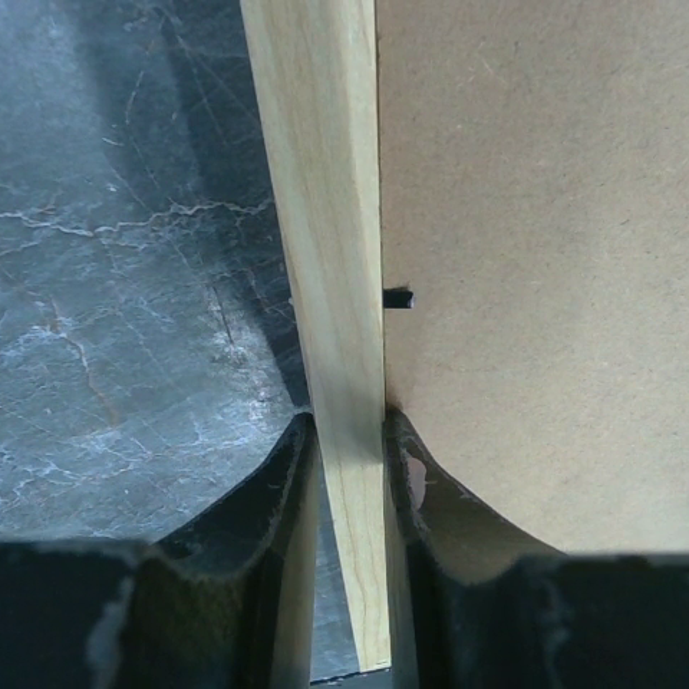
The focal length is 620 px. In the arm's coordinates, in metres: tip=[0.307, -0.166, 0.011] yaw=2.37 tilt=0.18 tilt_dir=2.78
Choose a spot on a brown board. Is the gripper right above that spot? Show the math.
Brown board: pixel (668, 164)
Where the gripper would land: (350, 424)
Offset right in the image ≈ 0.058 m
Offset up in the image ≈ 0.064 m
Image right, in the arm's axes = (cos(yaw), sin(yaw)) = (cos(2.37), sin(2.37)) = (-0.717, 0.697)
Image up, in the arm's axes = (-sin(yaw), cos(yaw)) = (-0.697, -0.717)
Move = offset right · image right + offset up · image up = 0.058 · (-0.717, 0.697) + 0.064 · (-0.697, -0.717) = (-0.086, -0.005) m
Goal = tip + move = (0.307, -0.166) + (-0.086, -0.005) = (0.221, -0.171) m
Length of the move = √((-0.086)² + (-0.005)²) = 0.086 m
Lined up (within 0.02 m)? 0.086 ≥ 0.02, so no
